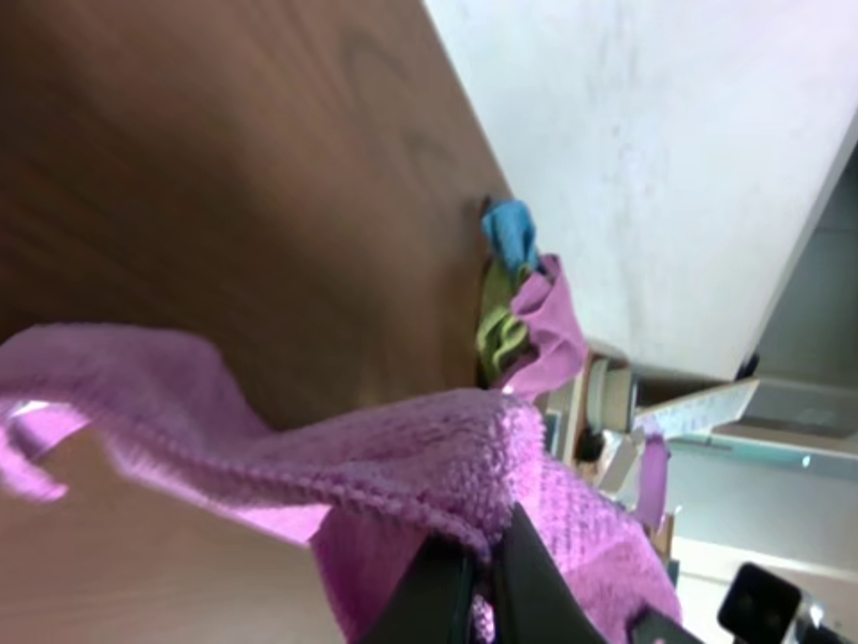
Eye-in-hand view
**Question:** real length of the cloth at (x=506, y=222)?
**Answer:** 0.082 m

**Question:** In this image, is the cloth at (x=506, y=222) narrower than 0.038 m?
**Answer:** nope

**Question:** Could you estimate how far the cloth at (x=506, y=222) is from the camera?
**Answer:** 0.636 m

